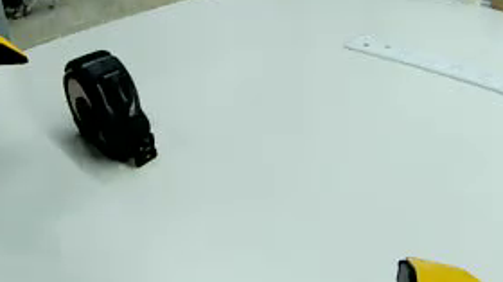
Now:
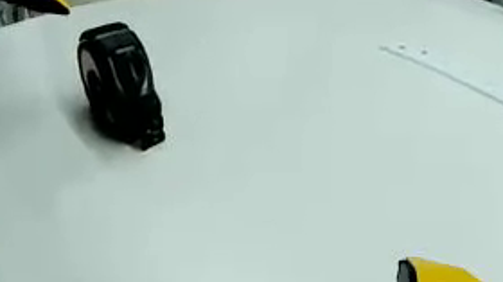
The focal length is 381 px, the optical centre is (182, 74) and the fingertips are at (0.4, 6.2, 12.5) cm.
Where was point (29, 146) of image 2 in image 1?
[24, 175]
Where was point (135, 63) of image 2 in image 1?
[123, 86]
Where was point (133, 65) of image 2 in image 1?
[121, 88]
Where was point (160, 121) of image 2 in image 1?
[150, 139]
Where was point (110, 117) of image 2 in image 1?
[102, 139]
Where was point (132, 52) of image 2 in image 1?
[118, 76]
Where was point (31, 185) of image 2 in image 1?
[35, 211]
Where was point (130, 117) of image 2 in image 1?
[121, 137]
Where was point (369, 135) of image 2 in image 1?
[347, 128]
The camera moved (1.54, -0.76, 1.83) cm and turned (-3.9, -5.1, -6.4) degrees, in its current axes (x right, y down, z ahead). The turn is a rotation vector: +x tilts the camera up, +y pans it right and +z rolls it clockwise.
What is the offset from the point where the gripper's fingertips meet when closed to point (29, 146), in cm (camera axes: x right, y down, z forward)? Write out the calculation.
Same point in image 1: (24, 175)
Lens distortion: too large to triangulate
Depth ≈ 30.5 cm
Right of the camera ≈ -13.1 cm
Down from the camera ≈ 6.1 cm
From the fingertips = (right, down, depth) − fingertips = (-13.1, 6.1, 30.5) − (0.4, 6.2, 12.5) = (-13.5, -0.1, 18.0) cm
Between the fingers? no
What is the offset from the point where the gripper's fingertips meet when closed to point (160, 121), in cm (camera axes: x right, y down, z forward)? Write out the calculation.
Same point in image 1: (150, 139)
Lens distortion: small
With the camera's turn undone = (150, 139) rotated by (3.9, 5.1, 6.4) degrees = (179, 110)
Disparity in x = 179 − 160 = 19 px
Pixels from centre = 179 − 182 = -3 px
Depth = (focal length × move right − pixels from centre × move ahead) / disparity = (381 × 1.54 − (-3) × 1.83) / 19 = (586.74 − (-5.49)) / 19 = 592.23 / 19 = 31.2 cm
Right of the camera = (x − centre x) × depth / focal length = (160 − 182) × 31.2 / 381 = -1.8 cm
Down from the camera = (y − centre y) × depth / focal length = (121 − 74) × 31.2 / 381 = 3.8 cm
From the fingertips = (right, down, depth) − fingertips = (-1.8, 3.8, 31.2) − (0.4, 6.2, 12.5) = (-2.2, -2.4, 18.7) cm
Between the fingers? no
